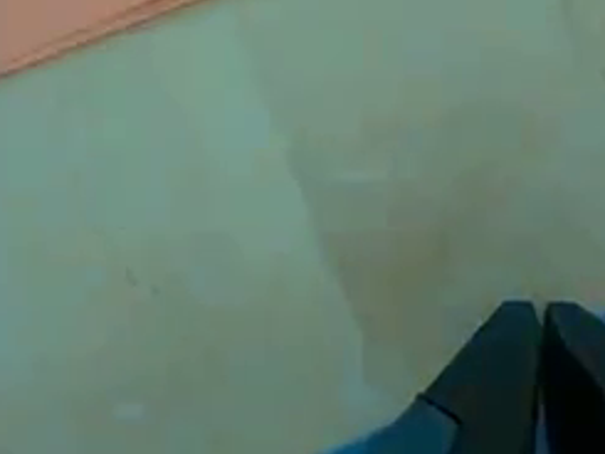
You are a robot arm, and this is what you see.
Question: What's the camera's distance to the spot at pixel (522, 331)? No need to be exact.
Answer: 92 mm

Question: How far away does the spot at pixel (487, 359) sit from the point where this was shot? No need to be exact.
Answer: 83 mm

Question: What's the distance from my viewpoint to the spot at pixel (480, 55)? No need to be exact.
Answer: 107 mm

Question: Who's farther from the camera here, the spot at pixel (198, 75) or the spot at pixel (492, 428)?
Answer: the spot at pixel (198, 75)

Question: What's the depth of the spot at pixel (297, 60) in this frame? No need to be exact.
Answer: 113 mm

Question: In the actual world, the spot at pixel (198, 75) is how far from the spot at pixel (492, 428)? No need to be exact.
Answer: 69 mm

